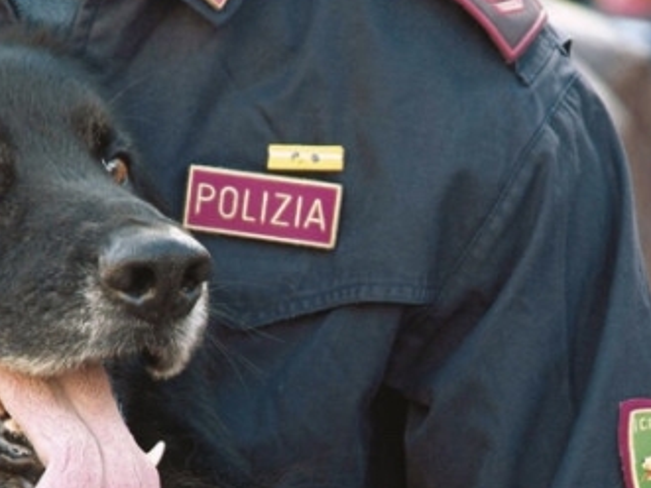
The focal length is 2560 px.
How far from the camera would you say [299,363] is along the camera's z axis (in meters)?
3.44

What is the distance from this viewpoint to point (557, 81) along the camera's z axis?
11.4 ft

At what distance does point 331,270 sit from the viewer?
3438 mm

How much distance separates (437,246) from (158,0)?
0.51 metres

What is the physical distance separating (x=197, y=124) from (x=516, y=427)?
1.96ft

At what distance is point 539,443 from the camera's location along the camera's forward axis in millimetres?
3393

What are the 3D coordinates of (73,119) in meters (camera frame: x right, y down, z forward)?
(-0.34, -0.17, 3.41)

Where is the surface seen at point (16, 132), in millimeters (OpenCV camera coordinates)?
(-404, -145, 3340)

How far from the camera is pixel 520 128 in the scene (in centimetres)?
339

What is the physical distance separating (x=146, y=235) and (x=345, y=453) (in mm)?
500

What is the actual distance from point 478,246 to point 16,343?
25.0 inches

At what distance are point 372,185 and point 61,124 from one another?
0.42 meters

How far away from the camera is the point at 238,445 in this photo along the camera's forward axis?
345 cm

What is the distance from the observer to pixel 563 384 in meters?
3.41

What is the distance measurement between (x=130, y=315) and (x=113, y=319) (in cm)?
2

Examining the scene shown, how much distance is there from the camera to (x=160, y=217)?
3.20 meters

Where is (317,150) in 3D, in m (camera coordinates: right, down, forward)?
(-0.01, -0.13, 3.44)

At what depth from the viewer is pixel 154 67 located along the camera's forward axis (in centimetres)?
351
